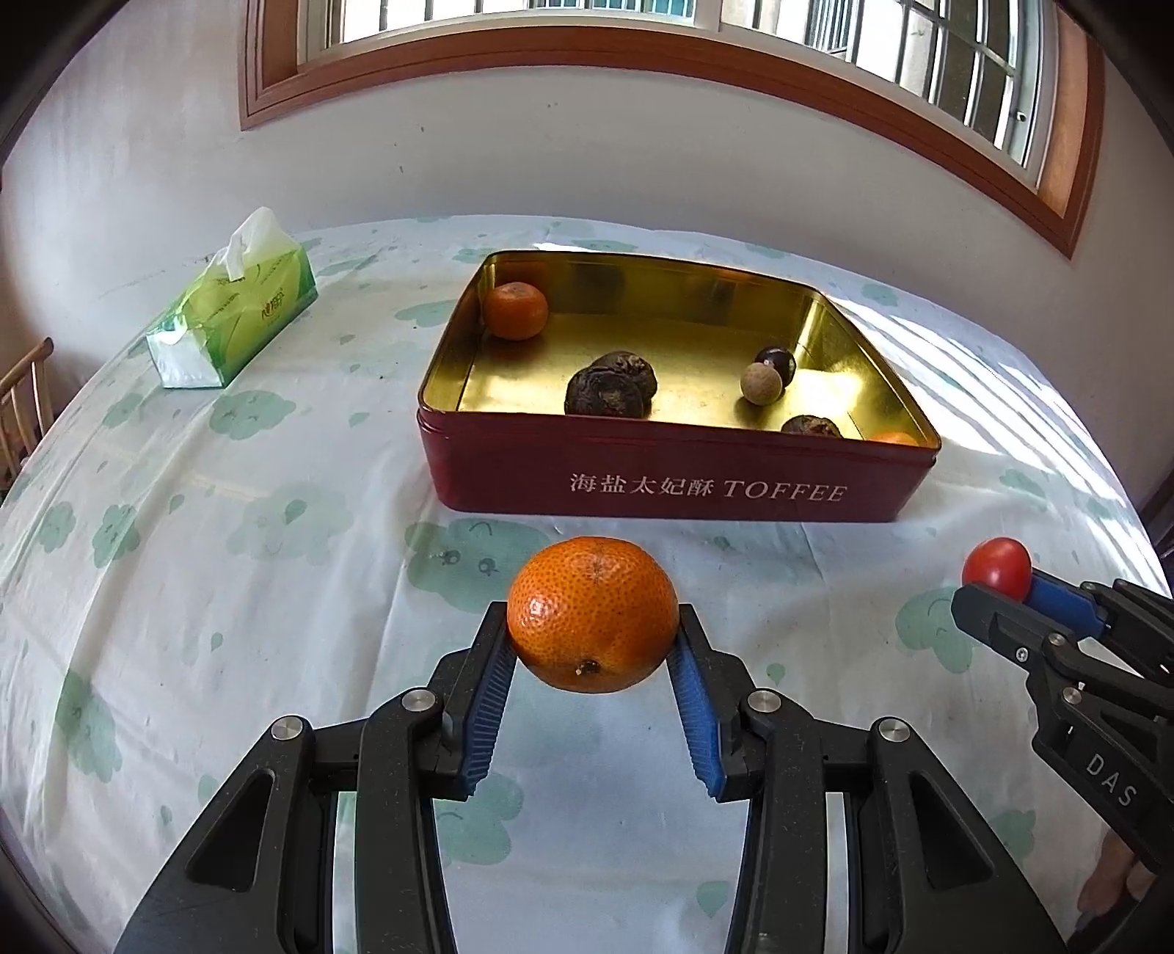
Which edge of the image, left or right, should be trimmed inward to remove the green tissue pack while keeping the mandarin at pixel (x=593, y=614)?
left
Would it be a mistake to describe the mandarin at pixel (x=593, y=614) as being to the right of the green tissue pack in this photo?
no
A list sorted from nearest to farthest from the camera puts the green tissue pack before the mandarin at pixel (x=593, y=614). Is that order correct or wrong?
wrong
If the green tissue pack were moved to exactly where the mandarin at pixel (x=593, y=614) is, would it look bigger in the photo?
yes
